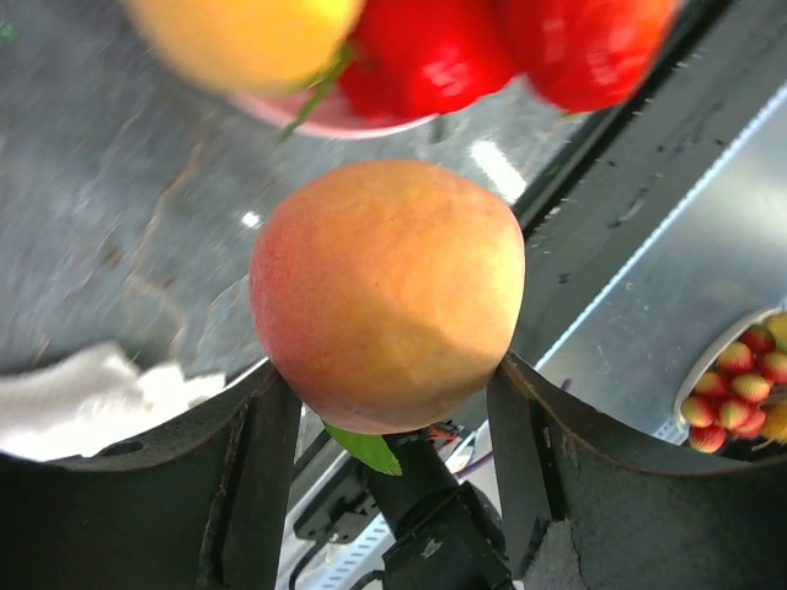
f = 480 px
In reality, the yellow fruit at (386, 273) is 6.5 centimetres wide.
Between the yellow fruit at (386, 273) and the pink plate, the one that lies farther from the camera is the pink plate.
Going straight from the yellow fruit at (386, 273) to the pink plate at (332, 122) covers 14.2 centimetres.
